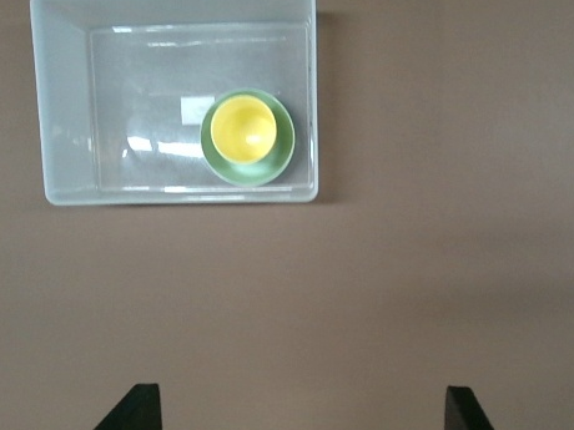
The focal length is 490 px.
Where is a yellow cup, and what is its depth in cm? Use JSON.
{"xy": [245, 122], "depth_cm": 58.7}
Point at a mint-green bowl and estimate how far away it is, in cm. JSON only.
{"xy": [242, 175], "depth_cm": 60.7}
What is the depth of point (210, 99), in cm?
64.6
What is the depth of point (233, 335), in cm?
68.2
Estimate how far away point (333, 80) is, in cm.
63.9
